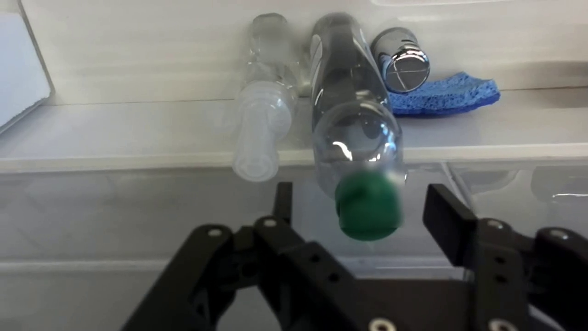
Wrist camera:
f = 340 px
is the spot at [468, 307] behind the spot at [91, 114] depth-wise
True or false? false
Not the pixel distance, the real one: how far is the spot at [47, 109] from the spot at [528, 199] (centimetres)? 47.4 cm
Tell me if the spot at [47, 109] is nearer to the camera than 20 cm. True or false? false
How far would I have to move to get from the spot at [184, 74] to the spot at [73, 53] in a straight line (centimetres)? 11.2 cm
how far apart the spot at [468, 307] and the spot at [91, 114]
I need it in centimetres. 39.0 cm
